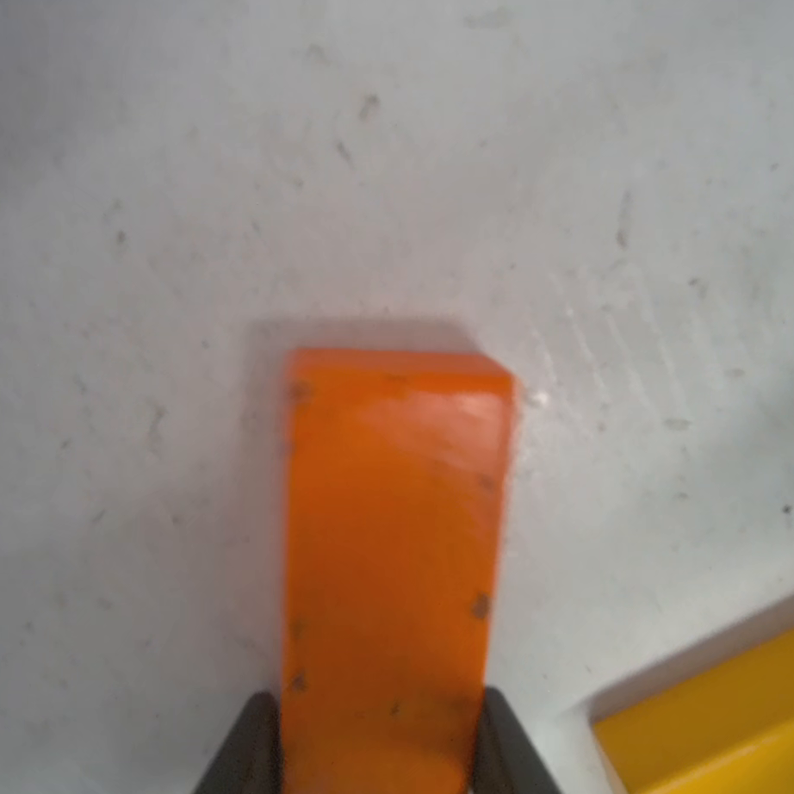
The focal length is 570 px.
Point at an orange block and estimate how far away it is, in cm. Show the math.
Location: (345, 699)
Edge pixels: (286, 604), (490, 608)
Size in pixels = sqrt((490 - 286)**2 + (608 - 604)**2) = 204 px
Actual size ~ 2.6 cm
Distance = focal length * actual size / size in pixels = 570 * 2.6 / 204 = 7.3 cm
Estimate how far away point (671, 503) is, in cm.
9.0
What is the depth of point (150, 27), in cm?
6.6
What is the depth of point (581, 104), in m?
0.073
